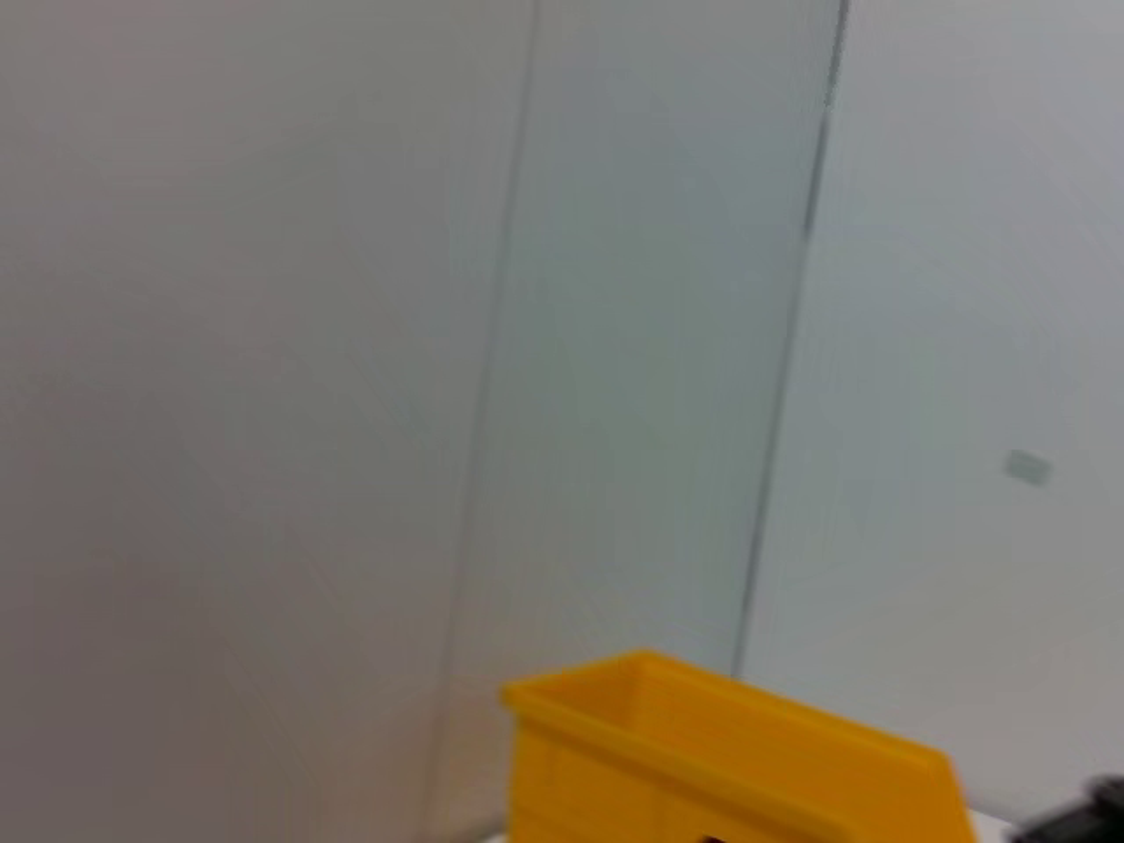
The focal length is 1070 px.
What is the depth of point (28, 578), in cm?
38.6
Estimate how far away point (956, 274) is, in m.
0.842
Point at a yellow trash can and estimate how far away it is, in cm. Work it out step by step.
Location: (740, 757)
Edge pixels: (513, 747), (928, 747)
Apparent size = 928 − 513 = 415 px
Actual size ≈ 21.2 cm
Distance = focal length × actual size / apparent size = 1070 × 21.2 / 415 = 54.7 cm
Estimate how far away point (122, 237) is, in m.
0.395
